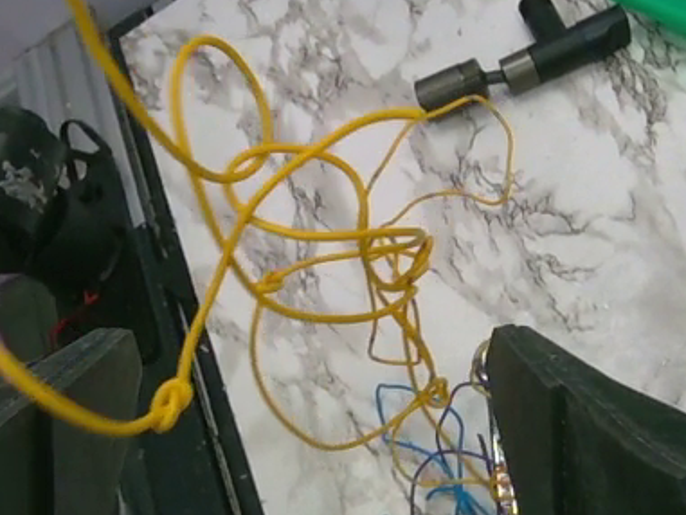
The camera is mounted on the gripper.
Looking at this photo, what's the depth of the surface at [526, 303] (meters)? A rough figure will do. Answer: 0.38
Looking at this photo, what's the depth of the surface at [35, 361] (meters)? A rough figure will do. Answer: 0.50
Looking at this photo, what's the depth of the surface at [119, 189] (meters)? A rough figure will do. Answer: 0.54
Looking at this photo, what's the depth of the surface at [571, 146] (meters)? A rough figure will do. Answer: 0.41
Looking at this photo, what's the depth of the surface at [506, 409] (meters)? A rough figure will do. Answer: 0.14
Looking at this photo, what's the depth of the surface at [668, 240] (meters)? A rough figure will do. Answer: 0.36
